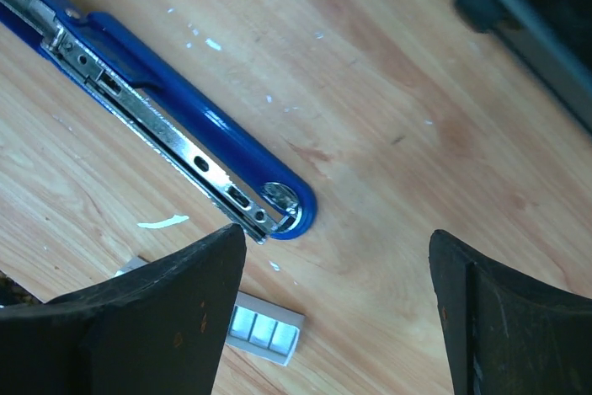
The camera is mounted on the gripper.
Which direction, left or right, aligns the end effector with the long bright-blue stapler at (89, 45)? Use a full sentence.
Horizontally, the long bright-blue stapler at (89, 45) is offset from the gripper to the left.
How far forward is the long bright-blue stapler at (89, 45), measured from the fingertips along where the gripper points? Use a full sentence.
Only counting the approach direction, the long bright-blue stapler at (89, 45) is forward of the fingertip plane by 2.8 inches.
